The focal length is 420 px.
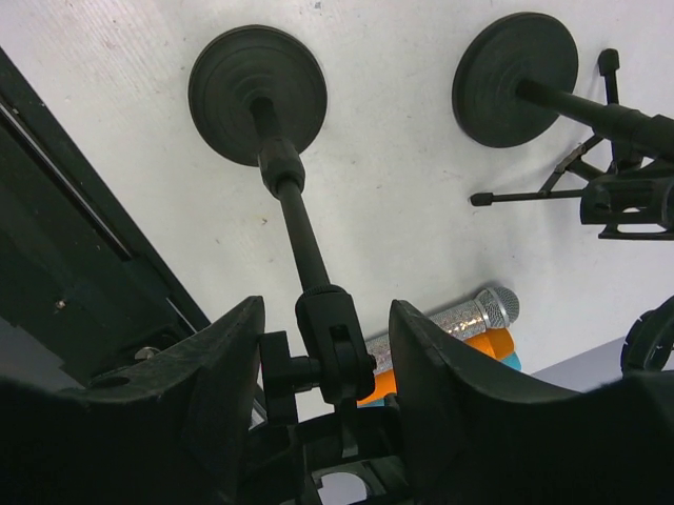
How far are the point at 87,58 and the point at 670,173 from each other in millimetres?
389

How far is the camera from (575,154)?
0.411 metres

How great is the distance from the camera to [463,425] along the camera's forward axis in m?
0.063

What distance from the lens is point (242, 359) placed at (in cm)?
10.8

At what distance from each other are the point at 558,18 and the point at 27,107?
441mm

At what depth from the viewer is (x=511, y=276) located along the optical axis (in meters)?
0.510

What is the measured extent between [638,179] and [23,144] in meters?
0.438

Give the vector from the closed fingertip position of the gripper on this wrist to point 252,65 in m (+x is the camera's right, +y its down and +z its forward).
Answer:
(-0.060, -0.160, 0.165)

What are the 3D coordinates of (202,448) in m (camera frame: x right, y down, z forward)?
(-0.024, 0.037, 0.076)

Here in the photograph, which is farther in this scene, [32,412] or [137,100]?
[137,100]

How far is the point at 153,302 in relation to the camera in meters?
0.430

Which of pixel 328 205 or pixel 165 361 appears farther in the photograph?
pixel 328 205

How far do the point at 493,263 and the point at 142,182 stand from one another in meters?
0.388

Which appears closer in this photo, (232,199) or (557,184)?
(232,199)

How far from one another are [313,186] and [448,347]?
1.036ft

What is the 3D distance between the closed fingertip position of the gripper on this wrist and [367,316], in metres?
0.357

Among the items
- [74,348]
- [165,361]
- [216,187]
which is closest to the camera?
[165,361]

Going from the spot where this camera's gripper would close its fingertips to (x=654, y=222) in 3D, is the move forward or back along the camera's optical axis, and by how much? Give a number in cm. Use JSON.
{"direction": "forward", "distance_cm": 7.3}

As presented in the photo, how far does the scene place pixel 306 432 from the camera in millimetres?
116

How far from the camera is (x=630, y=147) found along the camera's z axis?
260mm

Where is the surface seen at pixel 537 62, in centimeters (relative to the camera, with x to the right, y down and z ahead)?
(17.4, -16.2, 35.3)

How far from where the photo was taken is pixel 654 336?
9.63 inches

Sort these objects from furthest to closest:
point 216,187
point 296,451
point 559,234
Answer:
point 559,234 > point 216,187 > point 296,451

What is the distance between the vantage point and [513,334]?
0.573 meters

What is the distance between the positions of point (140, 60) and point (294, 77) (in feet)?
0.381

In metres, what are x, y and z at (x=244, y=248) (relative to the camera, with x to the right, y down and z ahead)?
(-0.090, -0.002, 0.417)

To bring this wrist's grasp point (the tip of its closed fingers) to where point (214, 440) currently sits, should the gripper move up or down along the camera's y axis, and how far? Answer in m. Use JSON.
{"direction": "down", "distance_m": 0.020}
